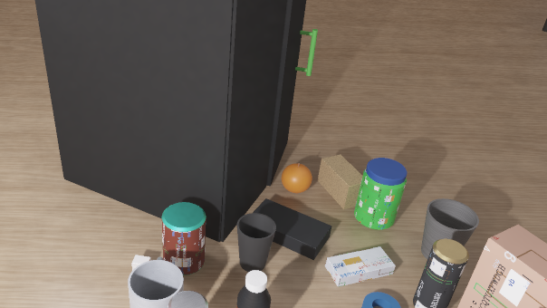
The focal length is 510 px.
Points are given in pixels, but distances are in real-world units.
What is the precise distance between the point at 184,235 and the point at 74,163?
350mm

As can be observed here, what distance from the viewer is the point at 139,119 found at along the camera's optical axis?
0.894m

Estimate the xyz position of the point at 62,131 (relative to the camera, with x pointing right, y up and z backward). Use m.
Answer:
(-0.421, 0.044, -0.997)

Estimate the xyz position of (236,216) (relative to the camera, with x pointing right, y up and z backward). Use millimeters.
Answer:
(-71, -120, -993)

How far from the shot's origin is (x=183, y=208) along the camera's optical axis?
86.4 centimetres

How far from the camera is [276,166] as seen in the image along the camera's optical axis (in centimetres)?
115.5

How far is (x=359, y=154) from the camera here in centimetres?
126.6

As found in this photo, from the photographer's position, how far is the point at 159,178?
94.5 cm

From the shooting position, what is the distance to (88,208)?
3.285 ft

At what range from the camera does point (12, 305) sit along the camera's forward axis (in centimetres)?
79.1

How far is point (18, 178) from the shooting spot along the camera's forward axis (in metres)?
1.058

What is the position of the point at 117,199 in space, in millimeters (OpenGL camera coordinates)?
(-319, -94, -1029)

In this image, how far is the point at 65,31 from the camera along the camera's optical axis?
0.864 m

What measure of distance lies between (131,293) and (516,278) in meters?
0.491
